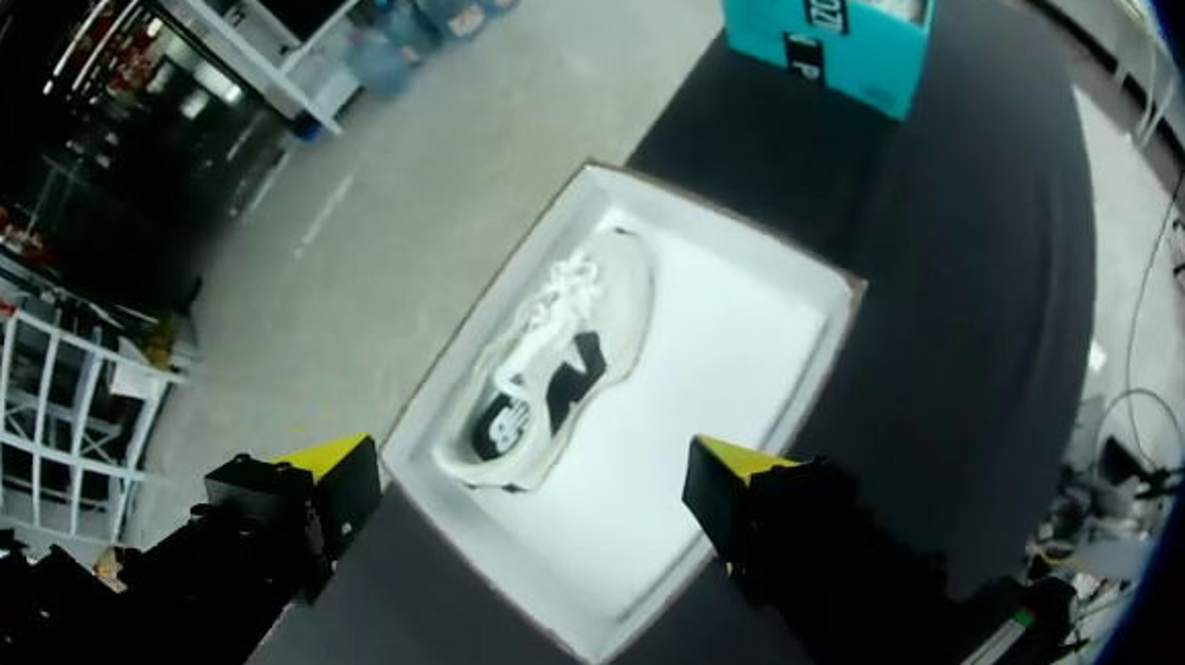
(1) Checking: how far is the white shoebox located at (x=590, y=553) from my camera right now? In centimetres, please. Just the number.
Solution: 36.3
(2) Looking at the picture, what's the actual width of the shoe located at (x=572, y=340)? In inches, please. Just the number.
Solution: 3.9
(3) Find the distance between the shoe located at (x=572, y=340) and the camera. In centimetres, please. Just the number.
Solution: 38.0
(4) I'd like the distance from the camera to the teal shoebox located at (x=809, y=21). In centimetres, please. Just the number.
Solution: 38.1
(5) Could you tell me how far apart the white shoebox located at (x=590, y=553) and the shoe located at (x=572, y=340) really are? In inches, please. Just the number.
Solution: 8.6
